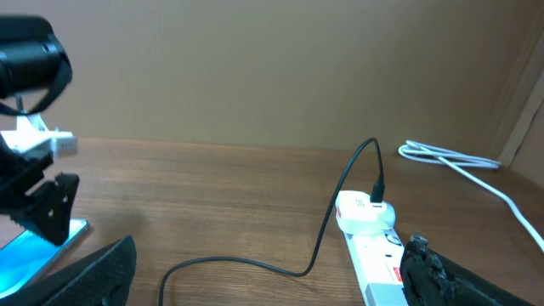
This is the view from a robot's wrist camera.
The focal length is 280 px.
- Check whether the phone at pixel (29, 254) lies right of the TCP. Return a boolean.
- false
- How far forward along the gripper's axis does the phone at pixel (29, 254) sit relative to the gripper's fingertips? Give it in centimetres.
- roughly 16.1 centimetres
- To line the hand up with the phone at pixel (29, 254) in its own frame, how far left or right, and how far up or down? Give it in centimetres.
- left 27.4 centimetres, down 16.4 centimetres
